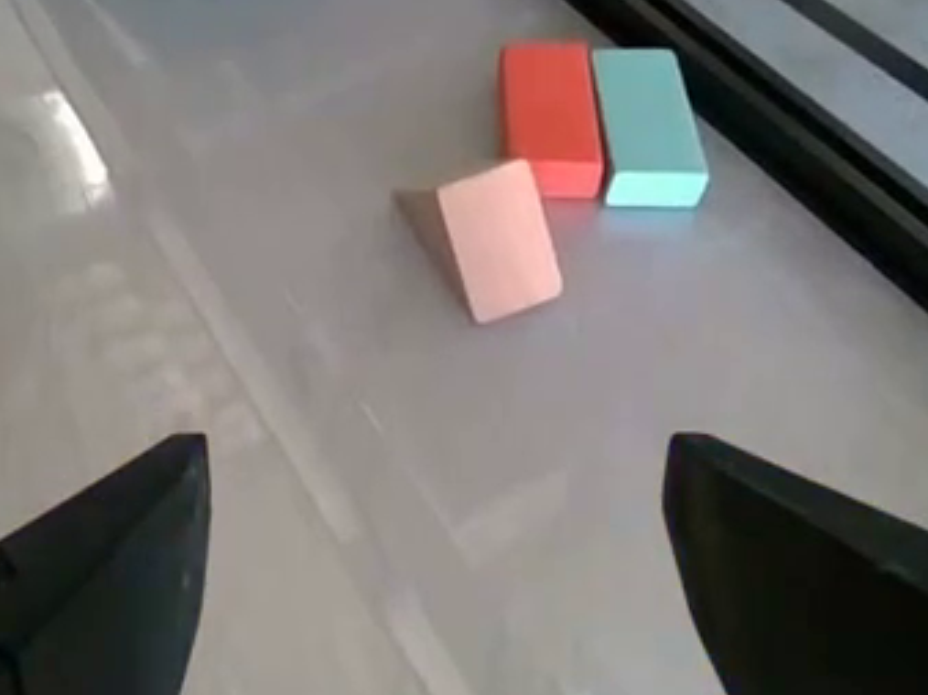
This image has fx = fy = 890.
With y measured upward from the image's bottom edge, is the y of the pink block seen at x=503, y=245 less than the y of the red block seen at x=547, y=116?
yes
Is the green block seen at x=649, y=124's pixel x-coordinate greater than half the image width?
yes
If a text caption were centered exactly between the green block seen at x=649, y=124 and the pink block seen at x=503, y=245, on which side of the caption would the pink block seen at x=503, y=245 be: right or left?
left
